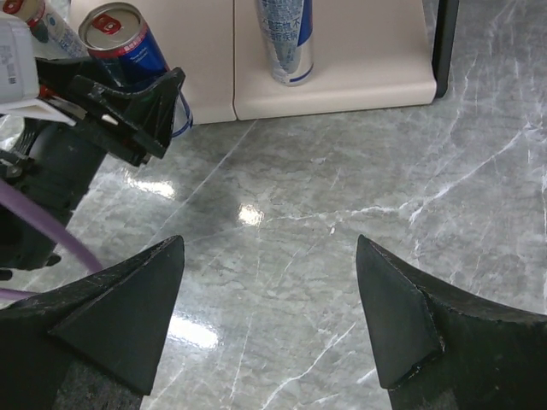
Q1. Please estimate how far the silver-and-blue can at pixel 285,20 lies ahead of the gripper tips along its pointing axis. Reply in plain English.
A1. The remaining forward travel before the fingers are even with the silver-and-blue can at pixel 285,20 is 0.230 metres.

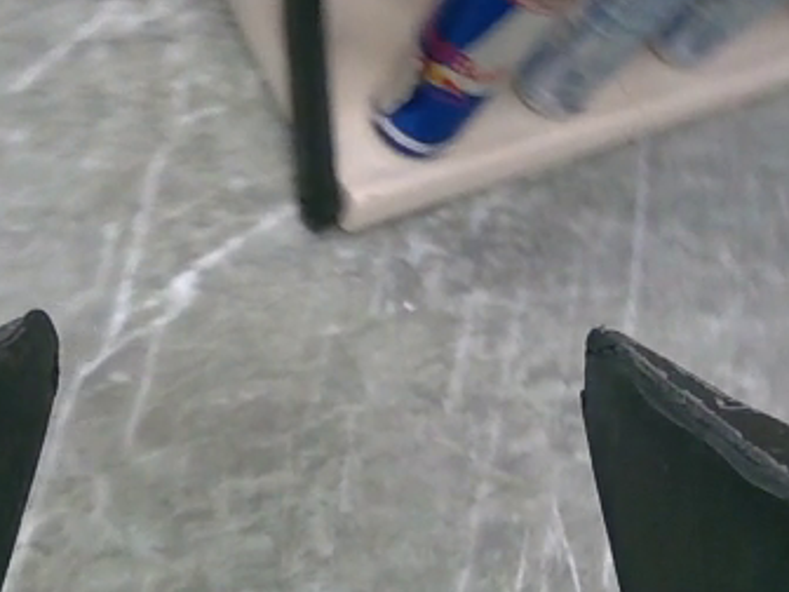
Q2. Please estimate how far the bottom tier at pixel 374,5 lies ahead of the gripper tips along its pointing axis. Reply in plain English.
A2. The remaining forward travel before the fingers are even with the bottom tier at pixel 374,5 is 0.370 metres.

